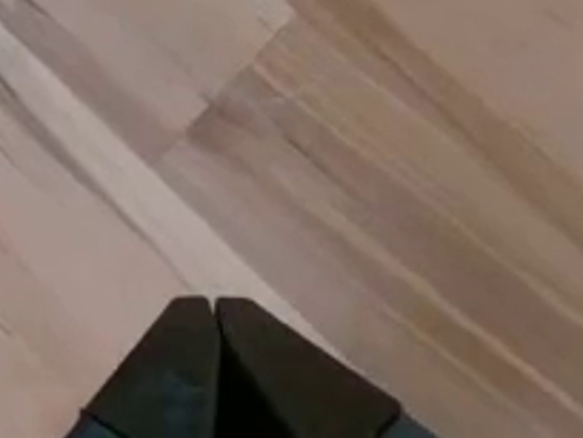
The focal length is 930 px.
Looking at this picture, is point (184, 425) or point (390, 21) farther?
point (390, 21)

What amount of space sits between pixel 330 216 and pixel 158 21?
0.055 metres

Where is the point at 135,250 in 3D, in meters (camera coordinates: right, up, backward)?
(-0.032, -0.006, -0.187)

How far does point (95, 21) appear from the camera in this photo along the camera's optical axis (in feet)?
0.640

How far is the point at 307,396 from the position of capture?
0.080m

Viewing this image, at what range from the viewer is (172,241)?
18.7 centimetres

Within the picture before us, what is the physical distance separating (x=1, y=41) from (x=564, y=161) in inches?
4.65

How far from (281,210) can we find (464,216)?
0.112ft

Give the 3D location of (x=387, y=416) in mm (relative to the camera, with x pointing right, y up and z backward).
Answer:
(7, -16, -78)

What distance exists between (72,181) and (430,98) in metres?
0.074

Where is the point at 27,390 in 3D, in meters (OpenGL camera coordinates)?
(-0.054, -0.035, -0.185)

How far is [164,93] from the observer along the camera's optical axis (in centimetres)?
19.1

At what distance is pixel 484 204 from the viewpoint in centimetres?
18.1

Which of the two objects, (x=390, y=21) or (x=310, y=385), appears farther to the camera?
(x=390, y=21)

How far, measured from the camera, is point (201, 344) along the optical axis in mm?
90

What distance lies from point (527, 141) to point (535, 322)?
33 mm

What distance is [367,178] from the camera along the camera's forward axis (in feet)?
0.604

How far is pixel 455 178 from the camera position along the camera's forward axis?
18.2 cm

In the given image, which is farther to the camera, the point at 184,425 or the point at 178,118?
the point at 178,118

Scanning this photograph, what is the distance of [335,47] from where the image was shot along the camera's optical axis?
0.188m
